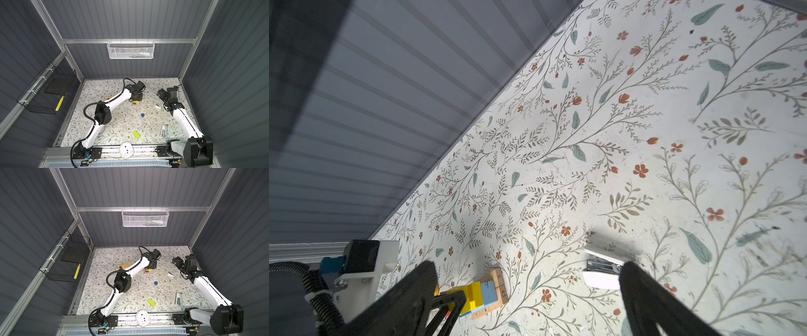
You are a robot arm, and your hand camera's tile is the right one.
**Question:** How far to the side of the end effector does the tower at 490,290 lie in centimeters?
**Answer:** Around 5.7 centimeters to the left.

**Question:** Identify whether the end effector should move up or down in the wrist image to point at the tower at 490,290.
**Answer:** Down from the camera's view.

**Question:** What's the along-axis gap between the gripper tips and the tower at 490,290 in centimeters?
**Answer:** 12.1 centimeters more.

